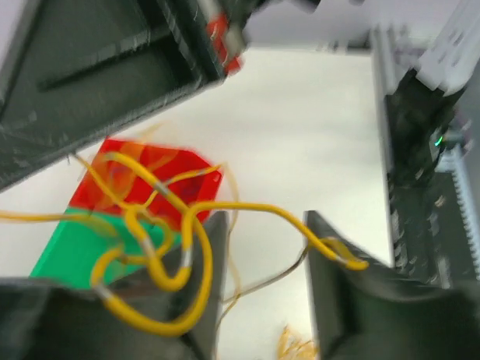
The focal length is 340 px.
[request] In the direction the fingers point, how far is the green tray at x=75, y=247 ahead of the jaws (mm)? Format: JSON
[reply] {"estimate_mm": 135}
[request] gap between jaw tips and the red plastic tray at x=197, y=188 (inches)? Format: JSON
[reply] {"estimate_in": 16.1}
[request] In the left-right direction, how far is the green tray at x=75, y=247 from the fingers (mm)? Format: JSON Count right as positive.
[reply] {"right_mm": -264}
